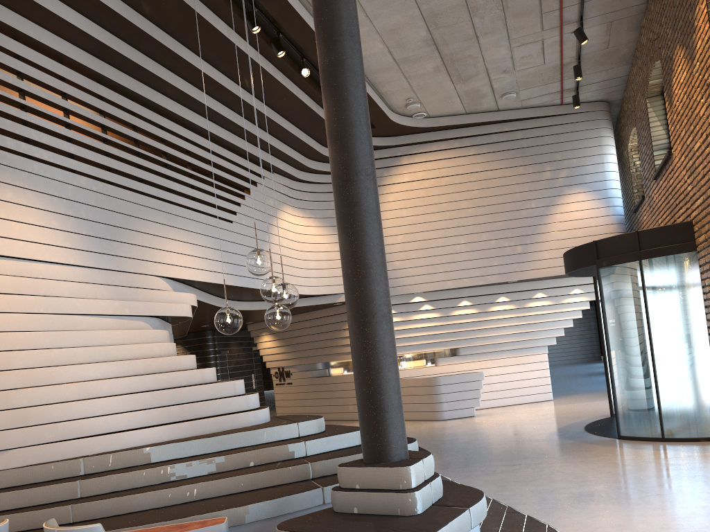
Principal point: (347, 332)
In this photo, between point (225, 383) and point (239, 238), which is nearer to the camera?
point (225, 383)

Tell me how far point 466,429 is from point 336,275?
167 inches

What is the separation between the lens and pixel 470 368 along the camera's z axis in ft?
45.5

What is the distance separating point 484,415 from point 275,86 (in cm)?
751

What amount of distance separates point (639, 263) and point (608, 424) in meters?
2.98

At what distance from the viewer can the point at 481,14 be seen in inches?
339

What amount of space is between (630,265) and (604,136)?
550 cm

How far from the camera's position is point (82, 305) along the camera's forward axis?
259 inches

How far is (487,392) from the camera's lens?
1398 centimetres

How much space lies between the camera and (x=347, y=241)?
16.2 ft

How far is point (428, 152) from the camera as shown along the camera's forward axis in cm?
1274

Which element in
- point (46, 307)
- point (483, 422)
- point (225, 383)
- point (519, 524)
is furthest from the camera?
point (483, 422)

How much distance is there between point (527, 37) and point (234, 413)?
23.8ft

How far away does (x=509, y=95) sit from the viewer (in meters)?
11.5

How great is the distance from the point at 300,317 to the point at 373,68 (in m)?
6.78

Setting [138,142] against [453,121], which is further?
[453,121]

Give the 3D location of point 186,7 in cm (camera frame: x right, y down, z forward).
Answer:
(-186, -374, 704)

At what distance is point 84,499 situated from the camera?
5584mm

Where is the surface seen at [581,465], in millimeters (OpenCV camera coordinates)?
(2708, 1553, 7089)

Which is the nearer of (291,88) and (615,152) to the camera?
(291,88)

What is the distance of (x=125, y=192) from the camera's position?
7.54 m

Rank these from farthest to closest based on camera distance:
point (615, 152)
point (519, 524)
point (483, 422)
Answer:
point (615, 152)
point (483, 422)
point (519, 524)

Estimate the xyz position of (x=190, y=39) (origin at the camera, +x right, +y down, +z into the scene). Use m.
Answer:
(-1.99, -3.70, 7.73)
